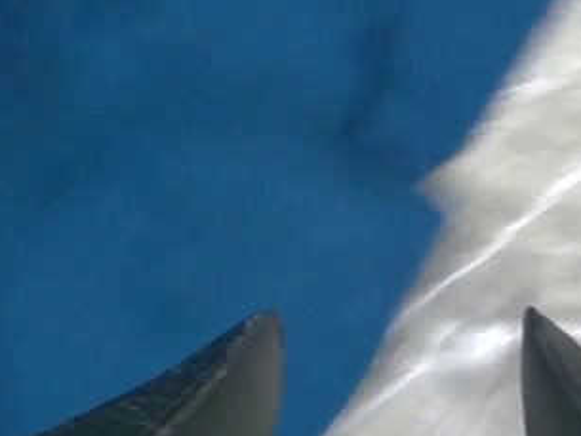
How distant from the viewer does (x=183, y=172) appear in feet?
0.777

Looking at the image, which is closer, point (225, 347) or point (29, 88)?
point (225, 347)

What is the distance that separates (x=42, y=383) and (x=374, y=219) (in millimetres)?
114

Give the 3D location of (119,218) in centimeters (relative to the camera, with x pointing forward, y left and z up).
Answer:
(23.9, 5.0, 0.0)

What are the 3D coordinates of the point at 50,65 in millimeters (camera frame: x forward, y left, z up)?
(237, 69, 45)

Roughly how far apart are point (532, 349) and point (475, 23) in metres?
0.147

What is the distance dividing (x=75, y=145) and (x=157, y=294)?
1.99 inches

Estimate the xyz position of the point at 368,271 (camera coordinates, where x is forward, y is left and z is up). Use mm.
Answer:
(240, -25, -17)

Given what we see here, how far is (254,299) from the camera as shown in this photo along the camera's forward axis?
9.42 inches

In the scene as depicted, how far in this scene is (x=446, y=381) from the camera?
25.5 centimetres

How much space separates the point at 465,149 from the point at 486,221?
2.6 centimetres

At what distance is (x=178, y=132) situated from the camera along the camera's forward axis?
237 mm

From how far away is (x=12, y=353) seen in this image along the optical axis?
9.60 inches

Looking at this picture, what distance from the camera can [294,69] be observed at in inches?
9.35

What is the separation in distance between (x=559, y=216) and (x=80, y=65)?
0.528 feet

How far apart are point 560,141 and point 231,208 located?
11.4cm

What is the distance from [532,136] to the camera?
0.250 meters

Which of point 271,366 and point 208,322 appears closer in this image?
point 271,366

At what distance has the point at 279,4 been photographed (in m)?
0.238

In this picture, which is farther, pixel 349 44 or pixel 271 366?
pixel 349 44

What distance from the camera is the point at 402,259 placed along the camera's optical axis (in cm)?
24.2
